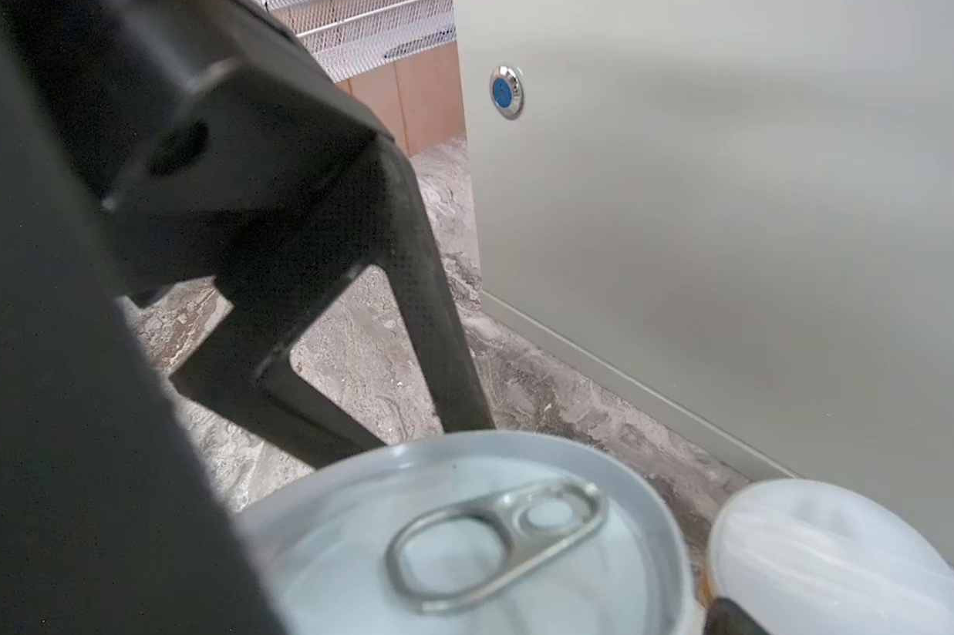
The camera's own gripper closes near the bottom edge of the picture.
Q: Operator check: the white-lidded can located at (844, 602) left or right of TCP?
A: Should be right.
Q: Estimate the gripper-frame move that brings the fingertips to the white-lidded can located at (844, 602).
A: It's 12.5 centimetres right, 5.8 centimetres down and 4.8 centimetres forward.
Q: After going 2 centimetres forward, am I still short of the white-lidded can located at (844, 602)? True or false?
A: true
